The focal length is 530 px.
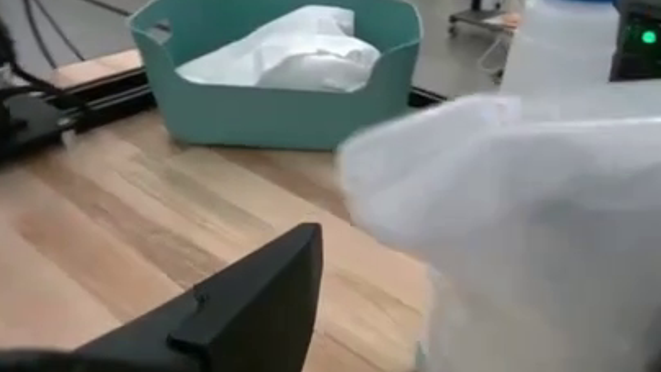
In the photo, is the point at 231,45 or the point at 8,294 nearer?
the point at 8,294

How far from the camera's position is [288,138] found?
0.536 meters

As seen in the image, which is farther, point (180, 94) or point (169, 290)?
point (180, 94)

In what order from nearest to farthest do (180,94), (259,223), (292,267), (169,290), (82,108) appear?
(292,267), (169,290), (259,223), (180,94), (82,108)

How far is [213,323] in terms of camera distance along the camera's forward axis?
7.0 centimetres

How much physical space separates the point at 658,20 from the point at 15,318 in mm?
2911

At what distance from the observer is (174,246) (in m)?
0.431

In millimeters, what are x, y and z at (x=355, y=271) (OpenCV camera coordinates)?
(20, 64, 407)

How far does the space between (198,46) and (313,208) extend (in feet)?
0.905

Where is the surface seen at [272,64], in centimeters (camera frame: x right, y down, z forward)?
(-5.7, -12.3, 54.3)

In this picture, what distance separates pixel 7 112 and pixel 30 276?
200 millimetres

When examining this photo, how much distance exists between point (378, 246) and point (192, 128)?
0.759ft

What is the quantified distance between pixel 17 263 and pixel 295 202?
20.7cm

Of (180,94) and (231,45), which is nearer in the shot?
(180,94)

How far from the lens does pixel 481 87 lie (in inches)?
109.88

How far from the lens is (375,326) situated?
36.1 cm

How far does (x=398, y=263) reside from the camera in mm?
412

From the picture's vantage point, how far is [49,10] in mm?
3829

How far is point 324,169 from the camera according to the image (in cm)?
52.4

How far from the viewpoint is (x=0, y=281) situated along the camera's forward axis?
40.4 centimetres

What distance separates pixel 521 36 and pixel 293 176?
0.332 metres

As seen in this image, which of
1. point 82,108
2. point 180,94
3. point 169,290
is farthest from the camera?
point 82,108

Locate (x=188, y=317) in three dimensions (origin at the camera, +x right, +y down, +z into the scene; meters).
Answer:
(-0.018, 0.017, 0.072)
